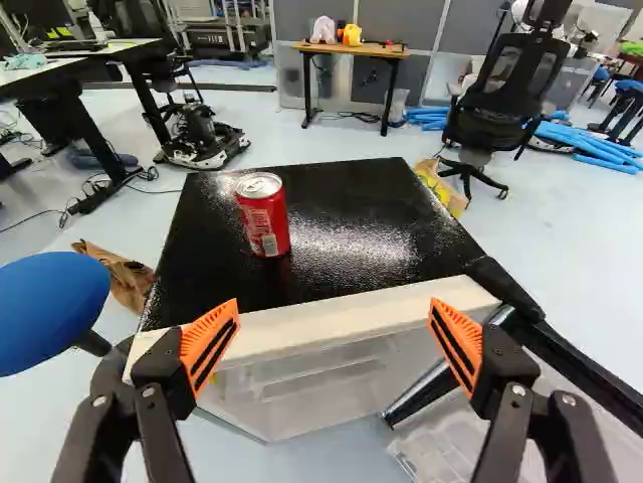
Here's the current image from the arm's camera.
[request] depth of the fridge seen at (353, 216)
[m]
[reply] It's 0.408 metres away.
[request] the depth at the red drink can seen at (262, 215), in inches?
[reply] Looks like 11.1 inches.
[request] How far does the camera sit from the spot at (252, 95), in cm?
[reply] It's roughly 333.9 centimetres from the lens.
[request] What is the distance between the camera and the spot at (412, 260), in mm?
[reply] Estimated at 346 millimetres.
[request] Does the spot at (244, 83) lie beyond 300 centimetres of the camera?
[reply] Yes
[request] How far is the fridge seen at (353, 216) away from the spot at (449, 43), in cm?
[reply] Around 310.8 centimetres, point to point.
